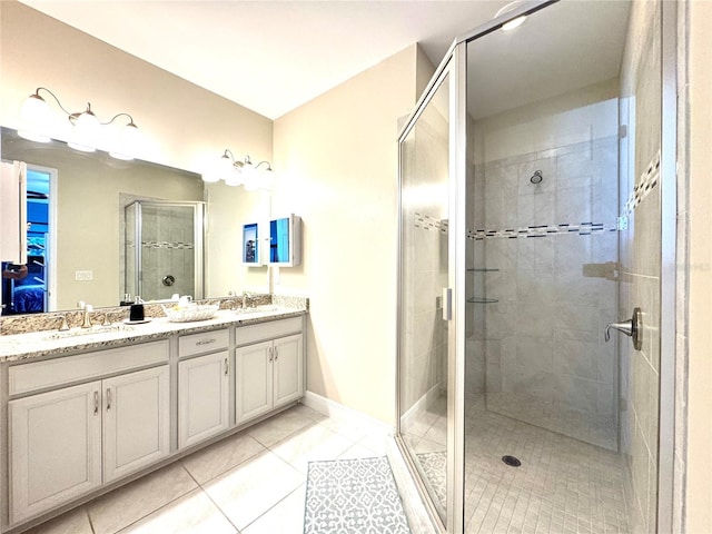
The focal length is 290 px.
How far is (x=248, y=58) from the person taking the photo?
6.70 ft

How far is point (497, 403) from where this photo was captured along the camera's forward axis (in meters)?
2.21

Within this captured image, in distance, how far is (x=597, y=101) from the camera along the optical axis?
6.37 feet

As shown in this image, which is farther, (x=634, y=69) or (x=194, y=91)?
(x=194, y=91)

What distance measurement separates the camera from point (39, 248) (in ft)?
5.42

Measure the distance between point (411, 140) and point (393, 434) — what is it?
6.25 ft

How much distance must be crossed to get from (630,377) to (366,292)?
147cm

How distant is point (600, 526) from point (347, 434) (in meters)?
1.39

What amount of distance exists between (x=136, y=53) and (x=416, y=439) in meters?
3.15

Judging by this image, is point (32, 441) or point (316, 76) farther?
point (316, 76)

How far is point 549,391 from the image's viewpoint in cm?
209

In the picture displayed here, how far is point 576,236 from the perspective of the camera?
2010mm

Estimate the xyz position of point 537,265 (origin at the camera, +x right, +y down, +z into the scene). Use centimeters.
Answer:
(137, -1, 216)

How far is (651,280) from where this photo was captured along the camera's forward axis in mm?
886

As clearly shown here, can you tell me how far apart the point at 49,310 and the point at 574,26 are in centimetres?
340

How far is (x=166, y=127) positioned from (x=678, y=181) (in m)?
2.77

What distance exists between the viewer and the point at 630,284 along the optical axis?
1.43 metres

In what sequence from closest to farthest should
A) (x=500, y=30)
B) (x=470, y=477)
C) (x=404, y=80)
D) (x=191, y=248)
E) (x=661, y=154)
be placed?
(x=661, y=154)
(x=500, y=30)
(x=470, y=477)
(x=404, y=80)
(x=191, y=248)

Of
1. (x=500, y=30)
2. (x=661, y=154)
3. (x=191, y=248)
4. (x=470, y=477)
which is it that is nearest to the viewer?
(x=661, y=154)

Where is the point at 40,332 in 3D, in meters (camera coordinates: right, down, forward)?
(-1.78, 0.37, 1.61)

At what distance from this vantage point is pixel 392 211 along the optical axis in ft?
6.45

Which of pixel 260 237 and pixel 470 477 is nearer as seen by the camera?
pixel 470 477

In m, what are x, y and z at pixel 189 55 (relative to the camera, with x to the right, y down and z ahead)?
(-1.17, -1.49, 2.01)
